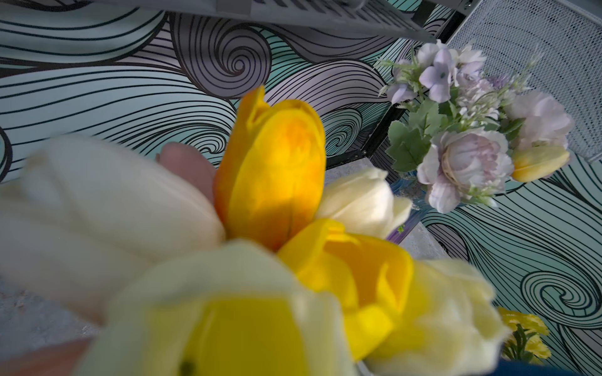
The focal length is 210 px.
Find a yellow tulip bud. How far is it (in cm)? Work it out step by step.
Pixel: (538, 161)
Endpoints: (536, 146), (543, 176)
Size in the image = sqrt((543 - 536)**2 + (176 - 146)**2) = 31 px
Real size ~ 3.1 cm
Depth = focal length * real size / size in the image = 210 * 3.1 / 31 = 21.0 cm
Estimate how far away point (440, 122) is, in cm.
22.4
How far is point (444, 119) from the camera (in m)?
0.22
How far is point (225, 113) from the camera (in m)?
0.33
